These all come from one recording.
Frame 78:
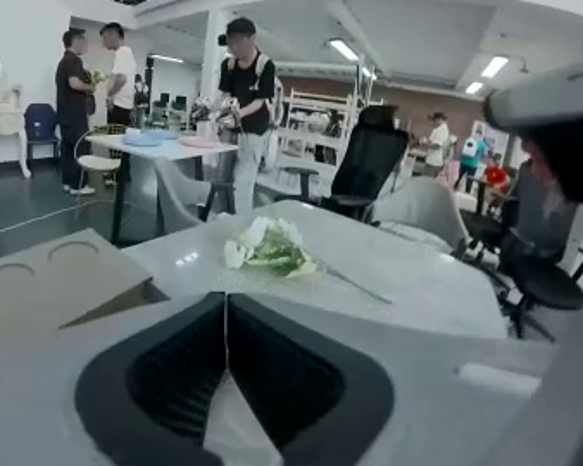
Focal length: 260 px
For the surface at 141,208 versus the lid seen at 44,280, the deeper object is the surface at 141,208.
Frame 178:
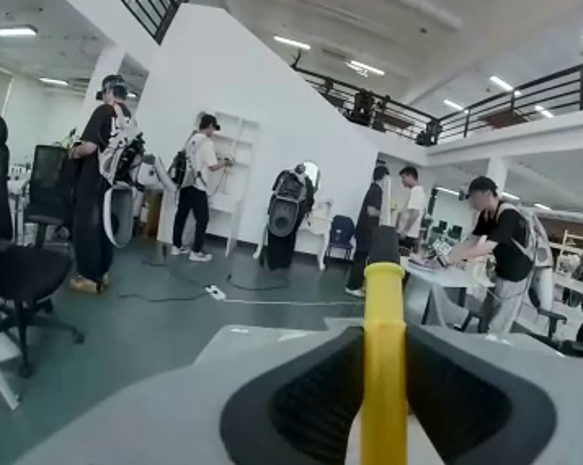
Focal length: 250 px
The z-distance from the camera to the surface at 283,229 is 2.98 metres.
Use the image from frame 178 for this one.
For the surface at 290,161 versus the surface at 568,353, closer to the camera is the surface at 568,353.
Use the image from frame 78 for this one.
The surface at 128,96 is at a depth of 1.92 metres.
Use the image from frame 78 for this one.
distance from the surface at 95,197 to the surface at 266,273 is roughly 2.44 metres
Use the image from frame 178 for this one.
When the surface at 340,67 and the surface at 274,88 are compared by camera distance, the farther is the surface at 340,67.
